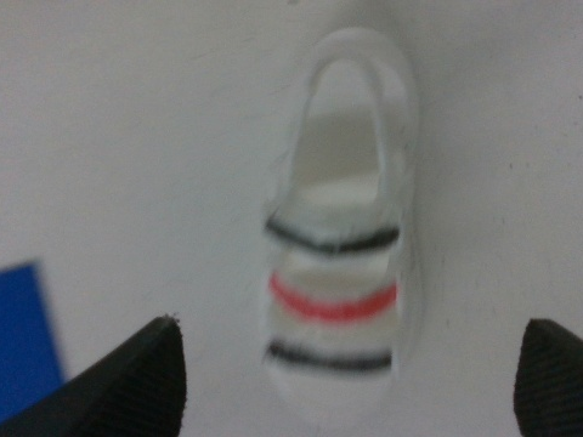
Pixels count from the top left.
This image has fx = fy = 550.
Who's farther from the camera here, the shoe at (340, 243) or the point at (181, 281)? the point at (181, 281)
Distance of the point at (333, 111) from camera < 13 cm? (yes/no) no
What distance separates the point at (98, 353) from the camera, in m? ~0.217 m
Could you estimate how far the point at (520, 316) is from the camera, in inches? ~7.6 in
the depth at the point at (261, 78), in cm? ~20.3 cm
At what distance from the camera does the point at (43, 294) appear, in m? ~0.220 m
